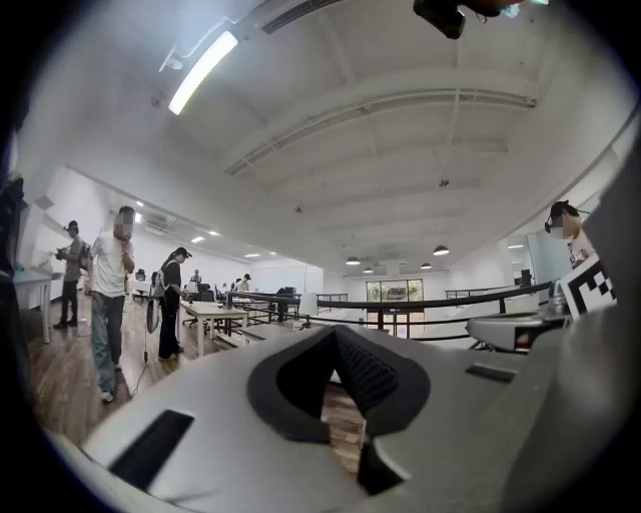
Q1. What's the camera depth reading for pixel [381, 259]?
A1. Maybe 6.81m.

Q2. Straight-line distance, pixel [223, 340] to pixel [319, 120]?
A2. About 3.78m, straight-line.

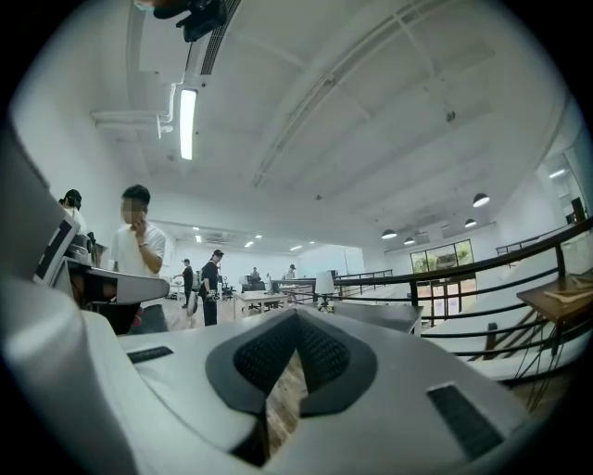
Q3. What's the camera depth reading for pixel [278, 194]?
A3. Maybe 3.62m.

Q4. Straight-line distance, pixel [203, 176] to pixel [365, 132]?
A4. About 3.43m, straight-line.

